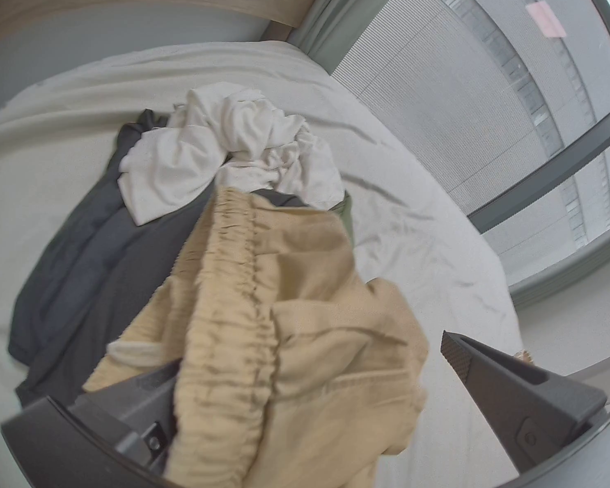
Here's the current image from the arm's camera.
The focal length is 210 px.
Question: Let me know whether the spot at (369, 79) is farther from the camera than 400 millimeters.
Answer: yep

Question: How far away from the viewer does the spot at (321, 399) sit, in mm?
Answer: From the viewpoint of this photo, the spot at (321, 399) is 89 millimeters away.

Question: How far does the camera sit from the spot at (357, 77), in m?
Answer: Measured from the camera, the spot at (357, 77) is 0.904 meters away.

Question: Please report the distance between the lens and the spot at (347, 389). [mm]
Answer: The distance between the lens and the spot at (347, 389) is 100 millimeters.

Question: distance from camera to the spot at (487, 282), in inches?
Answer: Along the camera's viewing axis, the spot at (487, 282) is 28.8 inches out.

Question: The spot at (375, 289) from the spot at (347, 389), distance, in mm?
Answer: The real-world distance between the spot at (375, 289) and the spot at (347, 389) is approximately 139 millimeters.

